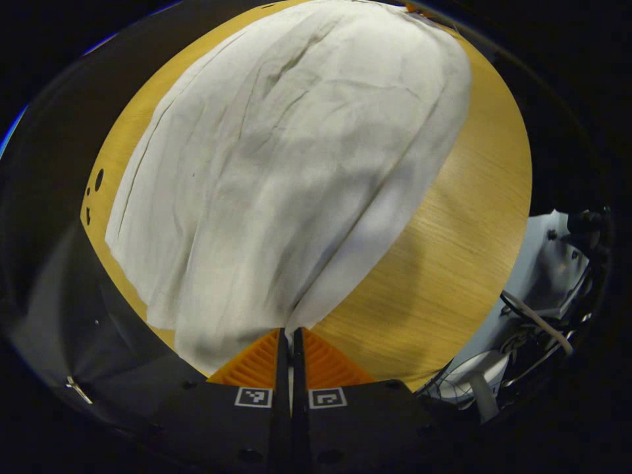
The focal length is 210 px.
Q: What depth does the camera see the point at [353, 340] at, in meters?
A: 0.136m.
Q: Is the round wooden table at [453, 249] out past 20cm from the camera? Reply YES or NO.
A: NO.
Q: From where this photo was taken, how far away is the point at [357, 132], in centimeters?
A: 13.2cm.
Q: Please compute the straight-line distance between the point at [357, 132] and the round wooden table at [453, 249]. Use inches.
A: 4.4in.
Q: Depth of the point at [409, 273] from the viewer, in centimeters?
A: 12.8cm.
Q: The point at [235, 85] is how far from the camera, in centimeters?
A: 15.6cm.
